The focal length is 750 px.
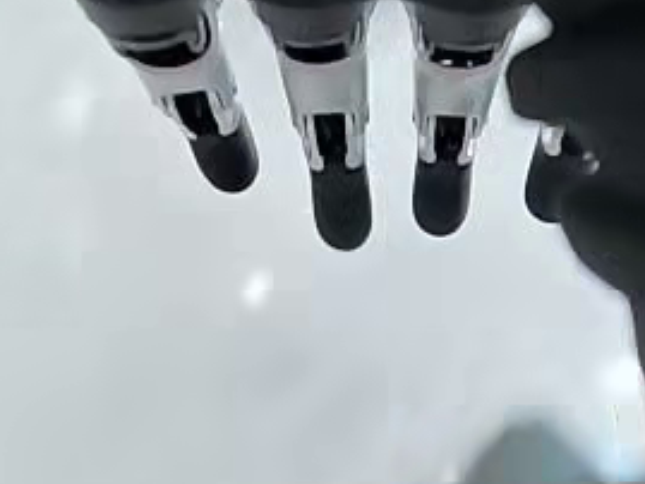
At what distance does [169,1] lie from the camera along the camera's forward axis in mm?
100

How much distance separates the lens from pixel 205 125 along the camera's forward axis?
0.149 meters

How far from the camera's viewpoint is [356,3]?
10.3cm

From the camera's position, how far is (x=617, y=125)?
0.062m

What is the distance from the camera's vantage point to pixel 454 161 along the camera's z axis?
0.520 feet
